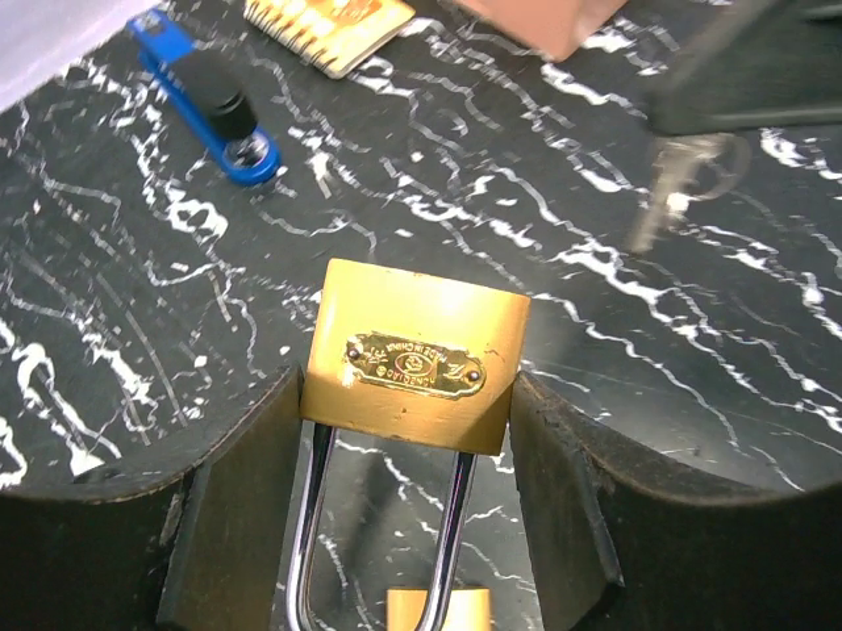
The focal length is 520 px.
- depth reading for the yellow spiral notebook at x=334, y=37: 14.6 inches
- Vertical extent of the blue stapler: 2.3 inches
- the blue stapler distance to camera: 11.8 inches
